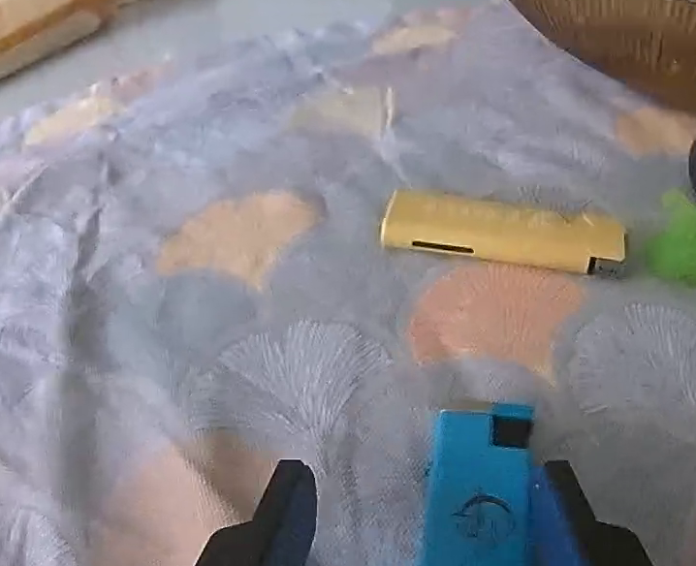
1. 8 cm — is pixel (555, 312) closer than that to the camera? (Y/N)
N
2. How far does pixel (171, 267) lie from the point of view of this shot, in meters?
0.197 m
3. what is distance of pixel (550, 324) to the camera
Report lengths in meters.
0.168 m
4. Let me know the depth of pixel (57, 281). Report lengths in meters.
0.195 m
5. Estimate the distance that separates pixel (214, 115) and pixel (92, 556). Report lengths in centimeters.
20.1 cm
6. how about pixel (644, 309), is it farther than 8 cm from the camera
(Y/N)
Y
